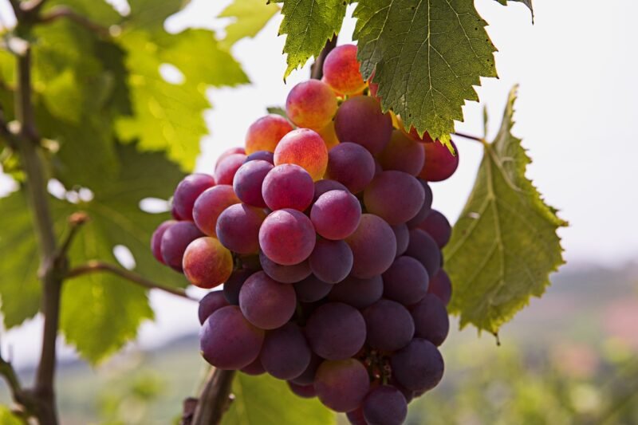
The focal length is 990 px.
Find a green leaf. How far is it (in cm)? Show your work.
Pixel: (501, 238)
Opposite edges: (489, 331), (515, 87)
Size in the image = √((515 − 489)² + (331 − 87)²) = 245 px
Real size ≈ 9.3 cm
Depth = focal length × real size ÷ size in the image = 990 × 9.3 ÷ 245 = 37.6 cm
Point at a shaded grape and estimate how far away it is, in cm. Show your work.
Pixel: (230, 339)
Opposite edges: (206, 320), (254, 360)
Size in the image = √((254 − 206)² + (360 − 320)²) = 62 px
Real size ≈ 1.9 cm
Depth = focal length × real size ÷ size in the image = 990 × 1.9 ÷ 62 = 30.3 cm
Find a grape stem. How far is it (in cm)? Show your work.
Pixel: (125, 276)
Opposite edges: (71, 269), (197, 300)
Size in the image = √((197 − 71)² + (300 − 269)²) = 130 px
Real size ≈ 5.5 cm
Depth = focal length × real size ÷ size in the image = 990 × 5.5 ÷ 130 = 41.9 cm
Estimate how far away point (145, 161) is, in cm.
50.8
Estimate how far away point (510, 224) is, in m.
0.381
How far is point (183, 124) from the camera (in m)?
0.532
